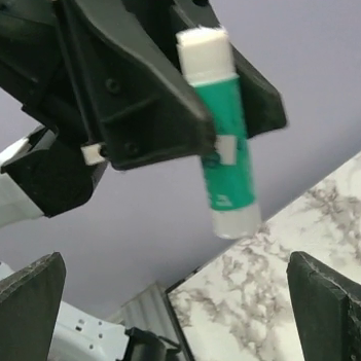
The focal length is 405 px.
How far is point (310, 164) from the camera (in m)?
0.839
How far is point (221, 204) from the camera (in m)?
0.153
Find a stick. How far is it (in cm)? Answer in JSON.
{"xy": [220, 145], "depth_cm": 14.2}
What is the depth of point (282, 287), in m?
0.656
